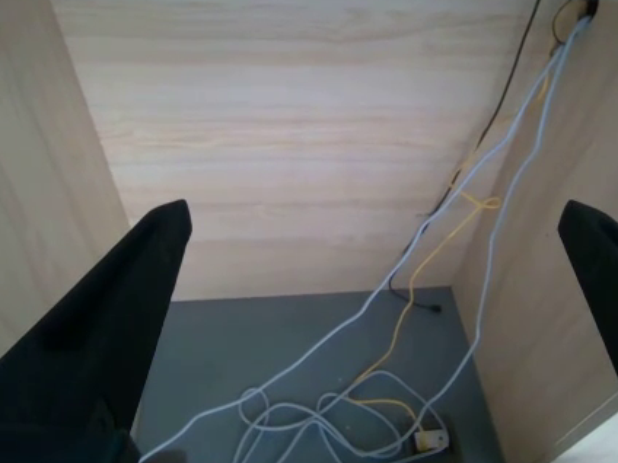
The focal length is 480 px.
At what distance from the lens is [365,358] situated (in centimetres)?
110.5

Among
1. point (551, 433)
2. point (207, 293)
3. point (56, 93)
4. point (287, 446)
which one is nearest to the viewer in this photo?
point (56, 93)

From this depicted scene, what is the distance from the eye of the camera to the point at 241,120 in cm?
84.5

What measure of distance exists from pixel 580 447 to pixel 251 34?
0.83m

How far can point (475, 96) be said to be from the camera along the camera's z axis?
84.2cm

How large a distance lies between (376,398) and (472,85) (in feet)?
2.16

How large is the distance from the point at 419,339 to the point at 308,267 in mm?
306

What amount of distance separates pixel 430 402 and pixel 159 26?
0.87 m

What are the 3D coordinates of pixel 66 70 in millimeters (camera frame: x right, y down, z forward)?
(-341, -225, 737)

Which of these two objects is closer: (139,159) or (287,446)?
(139,159)

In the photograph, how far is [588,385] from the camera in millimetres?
738

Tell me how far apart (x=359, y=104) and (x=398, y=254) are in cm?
40.5

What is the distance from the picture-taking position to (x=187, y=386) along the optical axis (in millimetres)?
1054

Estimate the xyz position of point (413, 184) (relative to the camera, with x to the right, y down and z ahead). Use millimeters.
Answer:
(205, -88, 975)

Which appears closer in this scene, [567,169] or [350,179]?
[567,169]

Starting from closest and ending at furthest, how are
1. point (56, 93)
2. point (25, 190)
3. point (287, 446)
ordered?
point (25, 190) → point (56, 93) → point (287, 446)

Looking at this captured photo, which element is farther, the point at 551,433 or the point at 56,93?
the point at 551,433

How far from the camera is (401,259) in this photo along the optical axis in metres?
1.13

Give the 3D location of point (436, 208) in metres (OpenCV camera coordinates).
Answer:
(0.266, -0.042, 1.029)

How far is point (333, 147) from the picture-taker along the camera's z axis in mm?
900

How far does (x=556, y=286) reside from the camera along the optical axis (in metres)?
0.81

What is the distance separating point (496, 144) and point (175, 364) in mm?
788

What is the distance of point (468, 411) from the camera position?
1049 mm
